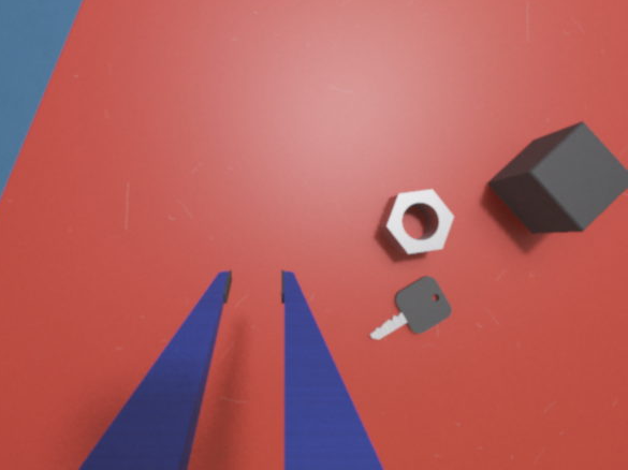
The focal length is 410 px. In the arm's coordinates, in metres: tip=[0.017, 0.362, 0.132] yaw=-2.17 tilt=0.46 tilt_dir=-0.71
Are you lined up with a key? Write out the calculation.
Key: at (417, 308)
Spot straight below the gripper: (257, 263)
Error right in the picture ~ 0.090 m
Error up in the picture ~ -0.025 m
Picture right, in the arm's axes = (cos(yaw), sin(yaw)) = (cos(-2.17), sin(-2.17)) = (-0.564, -0.826)
Picture up, in the arm's axes = (-sin(yaw), cos(yaw)) = (0.826, -0.564)
Move = error right * picture right + error up * picture up = 0.090 * (-0.564, -0.826) + (-0.025) * (0.826, -0.564) = (-0.071, -0.060) m
New position = tip + move = (0.017, 0.362) + (-0.071, -0.060) = (-0.054, 0.302) m
Distance to move = sqrt((-0.071)**2 + (-0.060)**2) = 0.093 m
Lined up (within 0.02 m)? 0.093 >= 0.02, so no
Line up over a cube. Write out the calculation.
Cube: at (561, 180)
Spot straight below the gripper: (257, 263)
Error right in the picture ~ 0.150 m
Error up in the picture ~ 0.043 m
Picture right, in the arm's axes = (cos(yaw), sin(yaw)) = (cos(-2.17), sin(-2.17)) = (-0.564, -0.826)
Picture up, in the arm's axes = (-sin(yaw), cos(yaw)) = (0.826, -0.564)
Move = error right * picture right + error up * picture up = 0.150 * (-0.564, -0.826) + 0.043 * (0.826, -0.564) = (-0.049, -0.148) m
New position = tip + move = (0.017, 0.362) + (-0.049, -0.148) = (-0.032, 0.214) m
Distance to move = sqrt((-0.049)**2 + (-0.148)**2) = 0.156 m
Lined up before moving (within 0.02 m)? 0.156 >= 0.02, so no
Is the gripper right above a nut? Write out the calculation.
Nut: at (433, 217)
Spot straight below the gripper: (257, 263)
Error right in the picture ~ 0.097 m
Error up in the picture ~ 0.026 m
Picture right, in the arm's axes = (cos(yaw), sin(yaw)) = (cos(-2.17), sin(-2.17)) = (-0.564, -0.826)
Picture up, in the arm's axes = (-sin(yaw), cos(yaw)) = (0.826, -0.564)
Move = error right * picture right + error up * picture up = 0.097 * (-0.564, -0.826) + 0.026 * (0.826, -0.564) = (-0.033, -0.095) m
New position = tip + move = (0.017, 0.362) + (-0.033, -0.095) = (-0.016, 0.267) m
Distance to move = sqrt((-0.033)**2 + (-0.095)**2) = 0.101 m
Lined up (within 0.02 m)? 0.101 >= 0.02, so no
